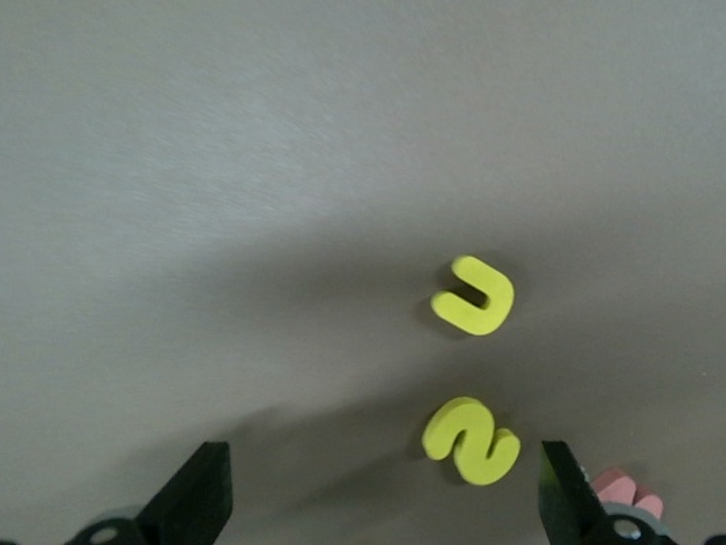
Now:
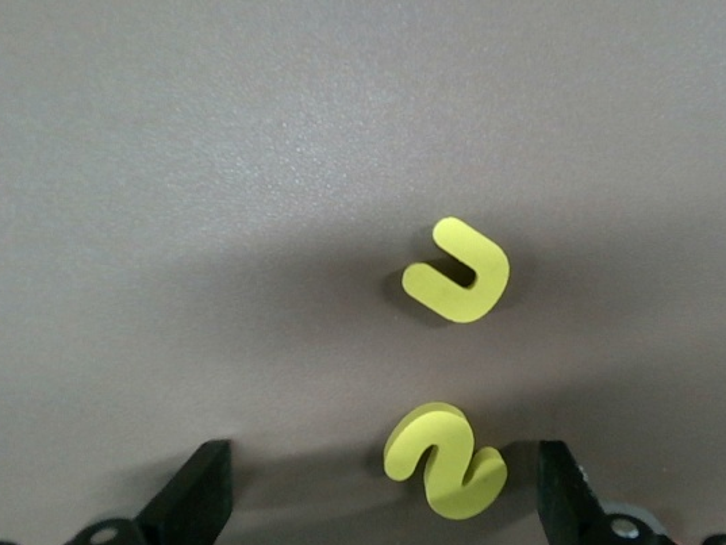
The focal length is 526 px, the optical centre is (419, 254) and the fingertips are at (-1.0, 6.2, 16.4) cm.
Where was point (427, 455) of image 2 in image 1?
[458, 437]
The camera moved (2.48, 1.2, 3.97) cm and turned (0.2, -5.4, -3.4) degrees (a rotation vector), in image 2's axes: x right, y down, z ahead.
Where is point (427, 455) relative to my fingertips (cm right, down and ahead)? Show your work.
In image 1: (458, 437)
Lens distortion: small
With the camera's turn undone = (458, 437) rotated by (-0.2, 5.4, 3.4) degrees = (497, 445)
Shift in x = 497 - 427 = 70 px
Pixels from centre = 497 - 419 = 78 px
Depth = (focal length * move right - pixels from centre * move ahead) / shift = (526 * 2.48 - 78 * 3.97) / 70 = (1304.48 - 309.66) / 70 = 994.82 / 70 = 14.2 cm
Right of the camera = (x - centre x) * depth / focal length = (427 - 419) * 14.2 / 526 = 0.2 cm
Down from the camera = (y - centre y) * depth / focal length = (455 - 254) * 14.2 / 526 = 5.4 cm
Offset = (right, down, depth) - fingertips = (0.2, 5.4, 14.2) - (-1.0, 6.2, 16.4) = (1.2, -0.8, -2.2) cm
Between the fingers? maybe
